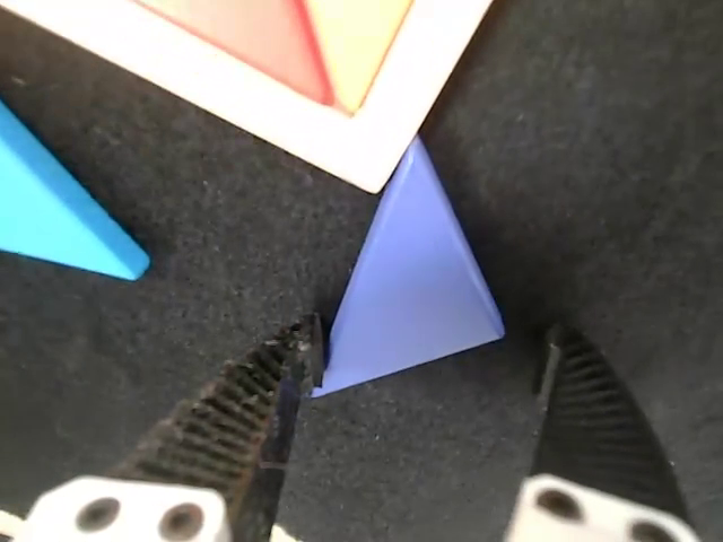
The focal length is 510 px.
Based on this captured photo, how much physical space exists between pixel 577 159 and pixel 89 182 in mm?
94

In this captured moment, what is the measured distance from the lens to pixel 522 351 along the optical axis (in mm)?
119

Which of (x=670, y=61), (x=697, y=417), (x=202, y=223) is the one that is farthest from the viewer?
(x=697, y=417)

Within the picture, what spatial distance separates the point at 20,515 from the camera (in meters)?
0.166

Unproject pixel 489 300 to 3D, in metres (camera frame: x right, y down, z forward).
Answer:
(0.028, 0.008, 0.107)

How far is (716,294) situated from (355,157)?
82 mm

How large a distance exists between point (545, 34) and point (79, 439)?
0.151 metres

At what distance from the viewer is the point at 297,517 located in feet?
0.512

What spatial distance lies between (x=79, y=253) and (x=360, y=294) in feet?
0.184

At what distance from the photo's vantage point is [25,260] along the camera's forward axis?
0.113 meters

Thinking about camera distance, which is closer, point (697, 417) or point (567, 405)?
point (567, 405)

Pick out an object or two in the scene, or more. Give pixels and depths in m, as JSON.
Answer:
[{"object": "violet triangle", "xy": [412, 283], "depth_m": 0.105}, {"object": "blue triangle", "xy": [57, 216], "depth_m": 0.097}]

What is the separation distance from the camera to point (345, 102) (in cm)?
8.6

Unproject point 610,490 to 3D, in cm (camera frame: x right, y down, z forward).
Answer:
(3.7, 3.3, 7.6)

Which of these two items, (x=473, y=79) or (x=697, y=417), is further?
(x=697, y=417)

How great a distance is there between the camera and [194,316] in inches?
4.69

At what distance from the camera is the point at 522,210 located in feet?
0.331

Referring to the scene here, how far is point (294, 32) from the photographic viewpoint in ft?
0.265
